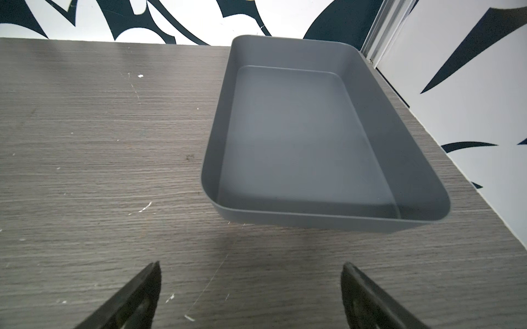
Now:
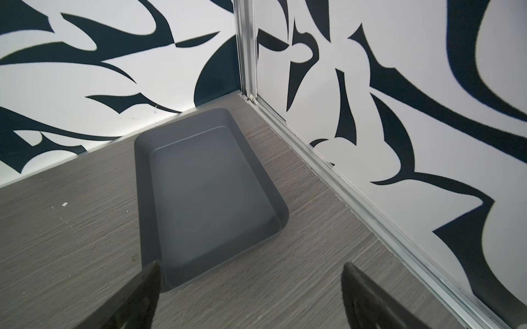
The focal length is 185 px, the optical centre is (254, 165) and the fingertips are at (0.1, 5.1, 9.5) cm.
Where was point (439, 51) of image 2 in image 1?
out of view
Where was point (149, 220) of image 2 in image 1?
[221, 131]
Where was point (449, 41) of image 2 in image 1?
out of view
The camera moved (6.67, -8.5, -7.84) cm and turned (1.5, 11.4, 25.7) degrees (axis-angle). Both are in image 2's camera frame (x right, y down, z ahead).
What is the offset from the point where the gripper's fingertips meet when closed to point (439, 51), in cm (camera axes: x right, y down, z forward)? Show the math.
In image 1: out of view, so can't triangulate
Estimated depth ≈ 19.2 cm
Right of the camera ≈ 19.2 cm
Down from the camera ≈ -11.1 cm
From the fingertips = (right, down, depth) - fingertips = (19.2, -11.1, 19.2) - (0.1, 5.1, 9.5) = (19.1, -16.2, 9.7) cm
Between the fingers? no
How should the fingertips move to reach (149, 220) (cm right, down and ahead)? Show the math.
In image 1: (221, 131)
Lens distortion: small, but non-square pixels can throw off triangulation
Estimated depth ≈ 27.7 cm
Right of the camera ≈ -15.8 cm
Down from the camera ≈ 7.7 cm
From the fingertips = (right, down, depth) - fingertips = (-15.8, 7.7, 27.7) - (0.1, 5.1, 9.5) = (-15.9, 2.6, 18.2) cm
Between the fingers? no
